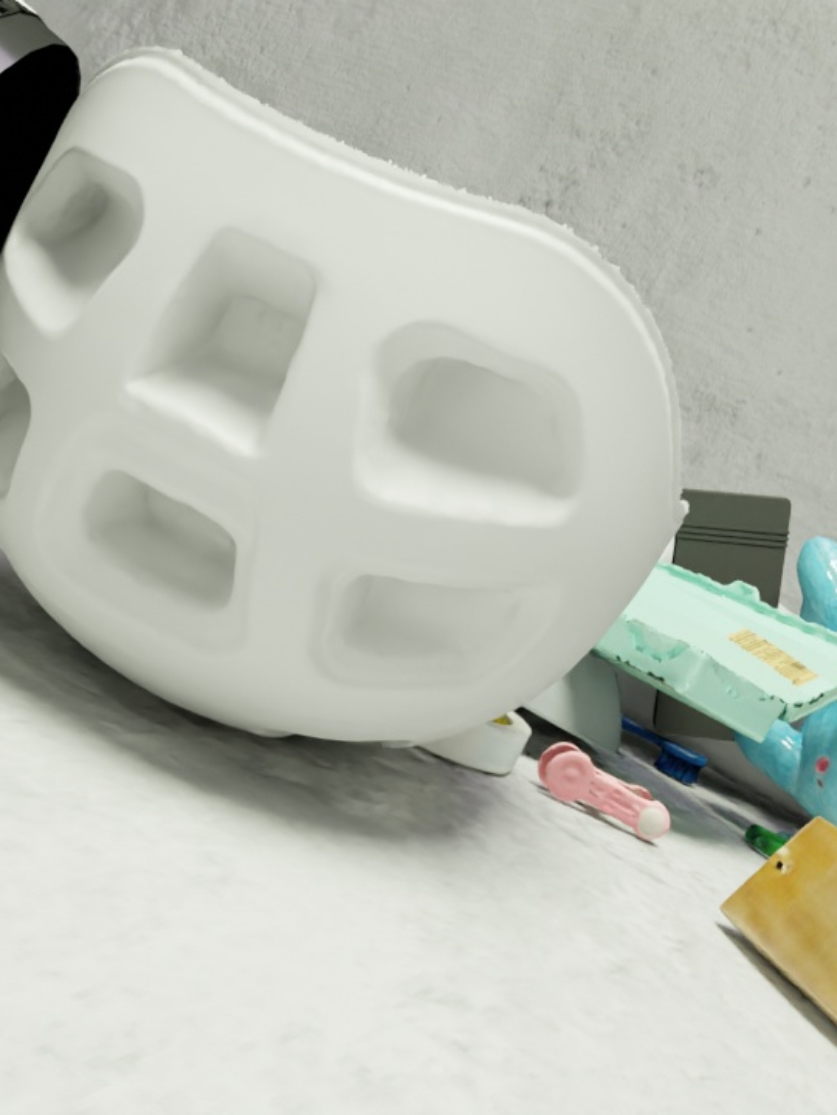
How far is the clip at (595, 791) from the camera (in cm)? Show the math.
Edges: (540, 755), (666, 833)
True span ≈ 6.1 cm
Apparent span = √((666 − 540)² + (833 − 755)²) = 148 px
Focal length ≈ 1420 px
Depth = focal length × true span ÷ apparent span = 1420 × 6.1 ÷ 148 = 58.5 cm
